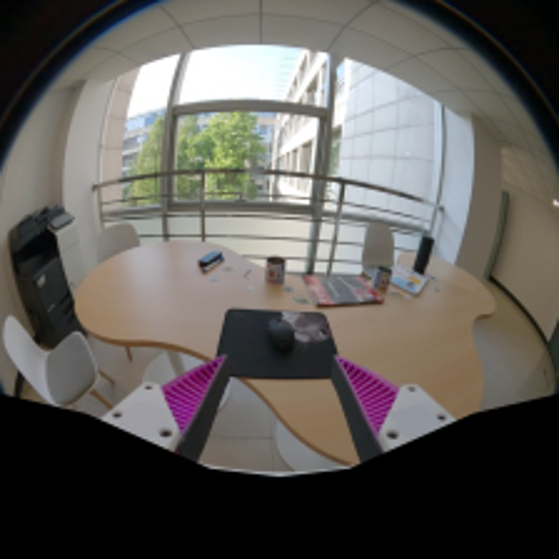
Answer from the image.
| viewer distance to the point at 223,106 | 5 feet |
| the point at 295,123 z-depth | 6 feet |
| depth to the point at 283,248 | 7 feet |
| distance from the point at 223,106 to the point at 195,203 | 3 feet |
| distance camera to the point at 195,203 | 6 feet |
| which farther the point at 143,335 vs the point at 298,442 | the point at 298,442 |
